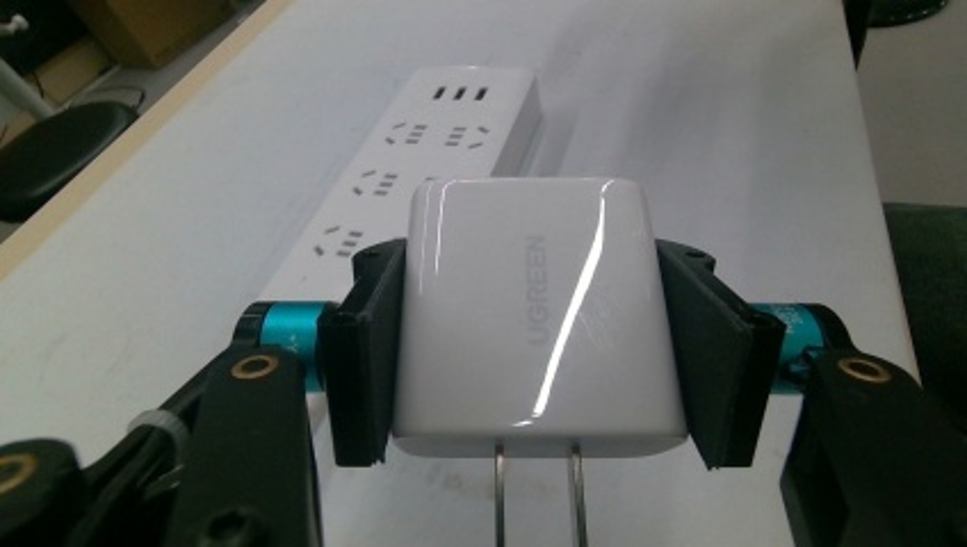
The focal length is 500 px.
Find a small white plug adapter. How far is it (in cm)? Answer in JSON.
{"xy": [534, 374], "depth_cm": 8.8}
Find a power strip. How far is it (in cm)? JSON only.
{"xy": [454, 128], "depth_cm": 28.3}
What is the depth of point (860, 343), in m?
0.192
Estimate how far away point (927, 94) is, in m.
1.176
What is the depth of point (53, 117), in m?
1.125
